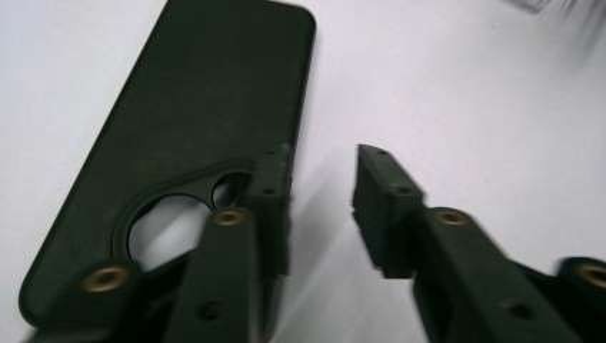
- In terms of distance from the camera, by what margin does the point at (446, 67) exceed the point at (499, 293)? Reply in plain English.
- It's 123 millimetres farther away.
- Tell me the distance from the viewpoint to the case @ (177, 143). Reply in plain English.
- The camera is 124 millimetres from the case @ (177, 143).
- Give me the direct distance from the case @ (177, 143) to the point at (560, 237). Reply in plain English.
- The distance is about 172 millimetres.
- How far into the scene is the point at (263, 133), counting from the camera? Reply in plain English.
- 132 millimetres from the camera.
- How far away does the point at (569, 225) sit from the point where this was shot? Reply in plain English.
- 142 millimetres from the camera.
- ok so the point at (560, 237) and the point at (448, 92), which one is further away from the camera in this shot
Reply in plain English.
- The point at (448, 92) is further.
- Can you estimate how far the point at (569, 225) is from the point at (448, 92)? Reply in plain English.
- approx 85 millimetres
